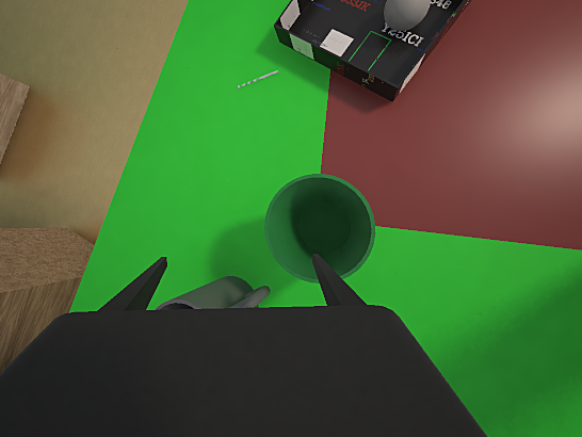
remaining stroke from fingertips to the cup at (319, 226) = 12.2 cm.
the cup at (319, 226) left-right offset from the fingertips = Right 8.3 cm.
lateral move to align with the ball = Right 16.1 cm.
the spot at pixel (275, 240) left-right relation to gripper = Right.
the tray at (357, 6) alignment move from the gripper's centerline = Right 13.5 cm, up 21.7 cm.
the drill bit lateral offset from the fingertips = Right 1.7 cm.
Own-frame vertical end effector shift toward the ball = Up.
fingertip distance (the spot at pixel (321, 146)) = 19.2 cm.
